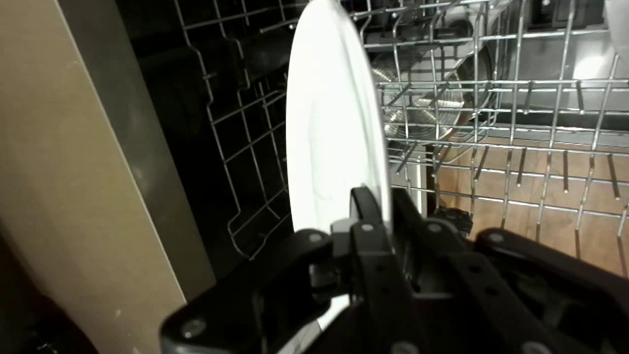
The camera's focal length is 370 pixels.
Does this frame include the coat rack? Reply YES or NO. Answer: NO
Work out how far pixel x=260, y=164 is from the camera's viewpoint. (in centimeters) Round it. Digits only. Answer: 58
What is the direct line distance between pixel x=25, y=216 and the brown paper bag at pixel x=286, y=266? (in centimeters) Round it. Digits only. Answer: Not found
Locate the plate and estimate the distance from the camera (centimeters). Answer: x=327, y=112, 22 cm
